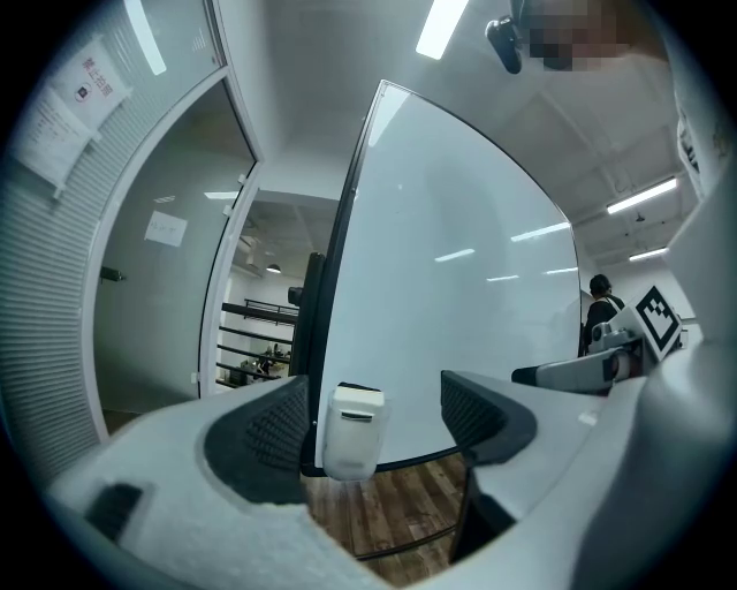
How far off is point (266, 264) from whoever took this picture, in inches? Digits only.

148.2

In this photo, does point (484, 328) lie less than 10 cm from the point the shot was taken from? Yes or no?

No

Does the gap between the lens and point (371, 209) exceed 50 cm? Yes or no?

No

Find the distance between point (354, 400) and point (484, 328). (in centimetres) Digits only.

27.9

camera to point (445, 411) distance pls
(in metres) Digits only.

0.079

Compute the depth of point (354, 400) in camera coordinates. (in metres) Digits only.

0.156

